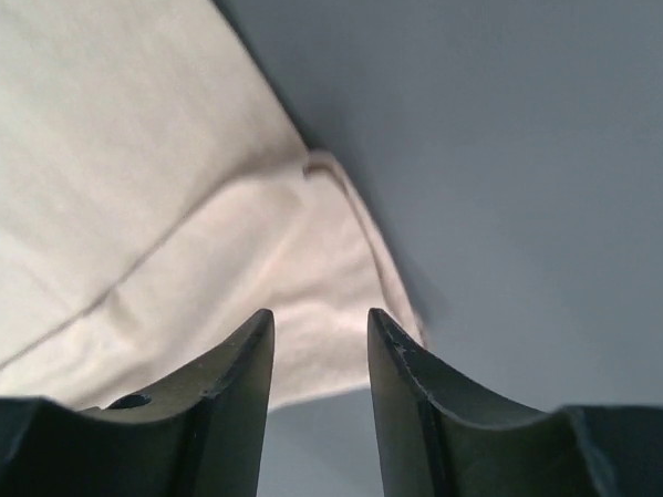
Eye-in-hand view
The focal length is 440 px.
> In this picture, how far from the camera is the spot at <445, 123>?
7.1 inches
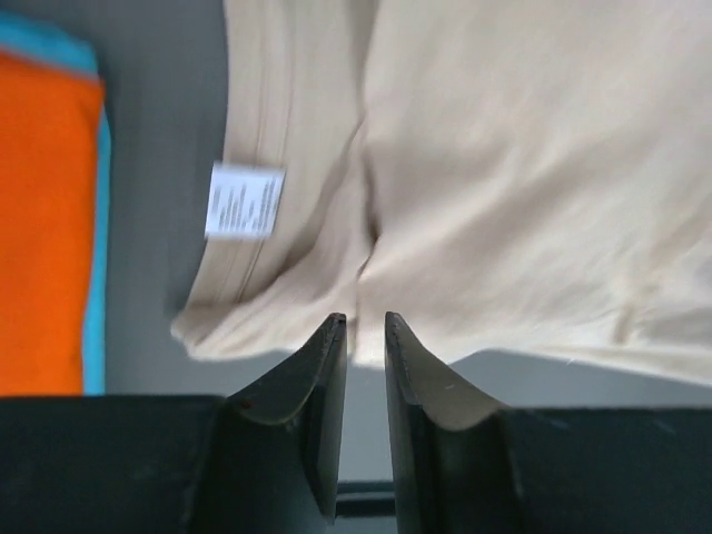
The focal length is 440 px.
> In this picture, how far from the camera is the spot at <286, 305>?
7.9 inches
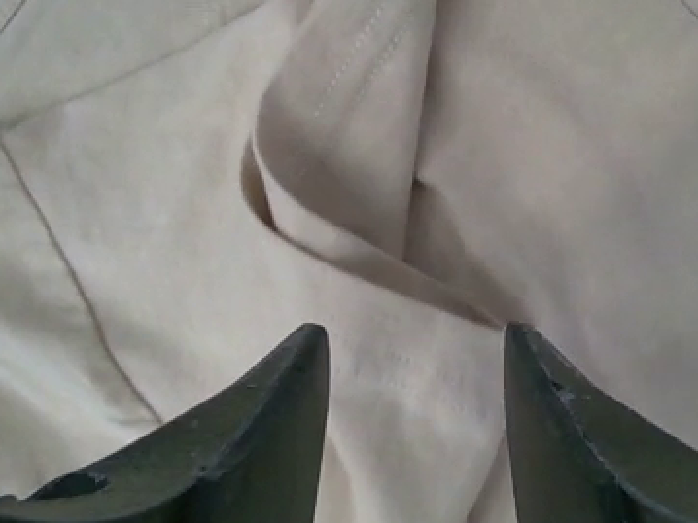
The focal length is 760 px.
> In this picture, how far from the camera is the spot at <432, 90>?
7.5 inches
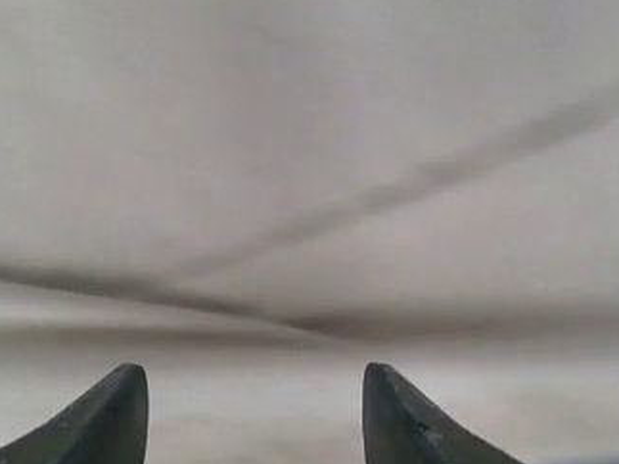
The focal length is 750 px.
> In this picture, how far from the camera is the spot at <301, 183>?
9.4 inches
